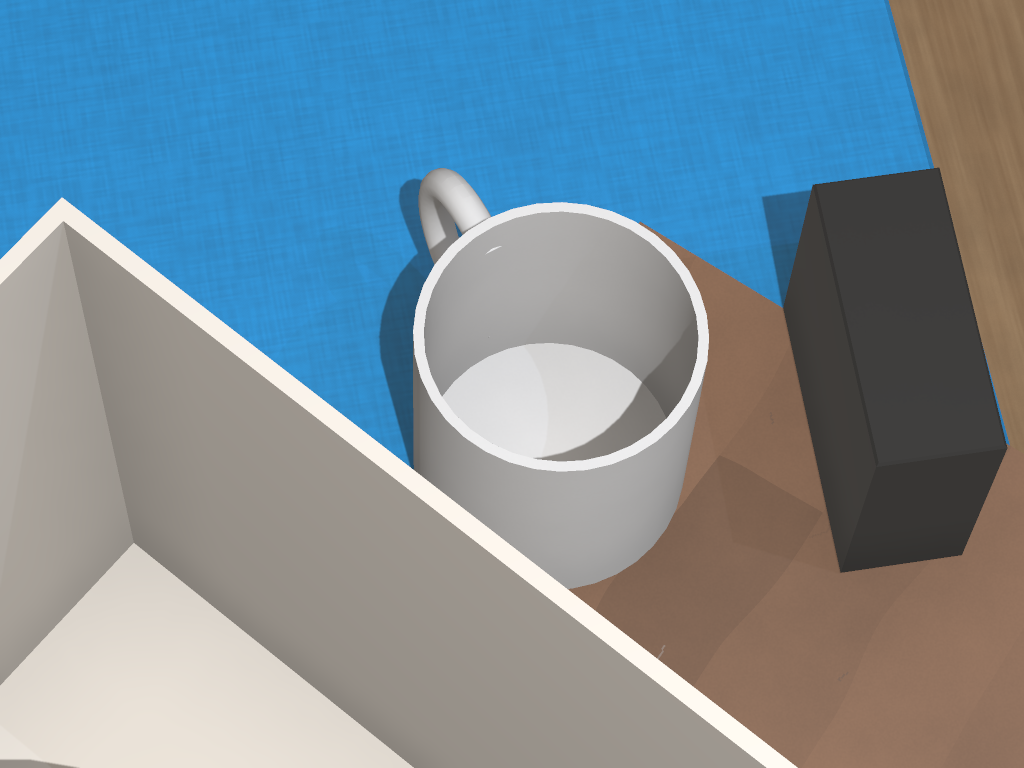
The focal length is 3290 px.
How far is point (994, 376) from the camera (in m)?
2.03
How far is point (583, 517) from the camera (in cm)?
94.2
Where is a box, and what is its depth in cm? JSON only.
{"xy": [892, 370], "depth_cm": 93.2}
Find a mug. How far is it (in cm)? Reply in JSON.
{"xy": [555, 376], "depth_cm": 101.9}
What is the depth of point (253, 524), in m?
0.89
